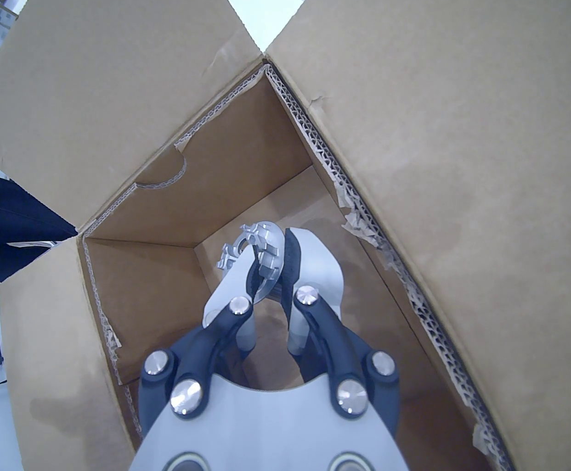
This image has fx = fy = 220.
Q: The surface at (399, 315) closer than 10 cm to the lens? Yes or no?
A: no
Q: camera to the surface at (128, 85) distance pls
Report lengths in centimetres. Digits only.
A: 14.3
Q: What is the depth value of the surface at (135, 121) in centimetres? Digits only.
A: 15.6
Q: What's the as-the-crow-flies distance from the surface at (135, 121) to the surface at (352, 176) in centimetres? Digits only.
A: 16.0
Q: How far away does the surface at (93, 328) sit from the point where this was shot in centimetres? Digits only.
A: 18.0
